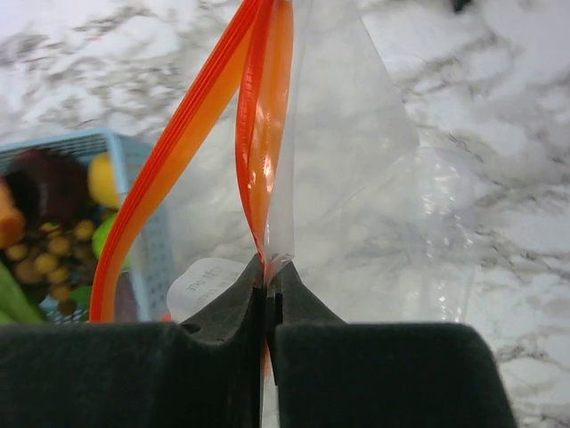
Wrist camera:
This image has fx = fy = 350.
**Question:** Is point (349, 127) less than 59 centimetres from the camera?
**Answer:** Yes.

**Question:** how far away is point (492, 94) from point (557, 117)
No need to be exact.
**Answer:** 6 centimetres.

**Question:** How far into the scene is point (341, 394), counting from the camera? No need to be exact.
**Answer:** 3 centimetres.

